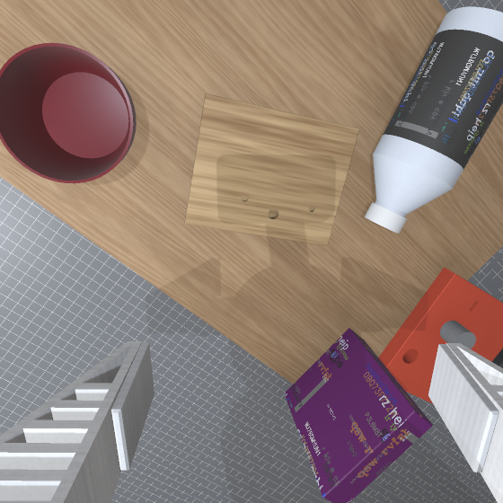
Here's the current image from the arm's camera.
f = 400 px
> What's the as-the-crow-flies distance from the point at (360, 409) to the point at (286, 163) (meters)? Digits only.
0.202
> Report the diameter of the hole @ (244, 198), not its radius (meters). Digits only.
0.006
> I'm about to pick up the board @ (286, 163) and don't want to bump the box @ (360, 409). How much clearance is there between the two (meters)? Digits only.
0.092
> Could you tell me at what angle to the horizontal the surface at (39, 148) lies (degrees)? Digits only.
81
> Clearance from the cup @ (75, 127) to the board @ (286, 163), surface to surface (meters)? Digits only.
0.046
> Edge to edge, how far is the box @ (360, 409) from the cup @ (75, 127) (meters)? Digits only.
0.251
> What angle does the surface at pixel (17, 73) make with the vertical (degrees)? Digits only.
3
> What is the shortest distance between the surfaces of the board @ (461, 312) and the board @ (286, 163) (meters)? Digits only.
0.120
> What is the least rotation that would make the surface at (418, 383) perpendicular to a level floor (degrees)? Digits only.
90
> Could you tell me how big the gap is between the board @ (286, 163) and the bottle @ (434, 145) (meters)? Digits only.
0.015
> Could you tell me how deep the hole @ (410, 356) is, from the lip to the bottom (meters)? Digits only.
0.014
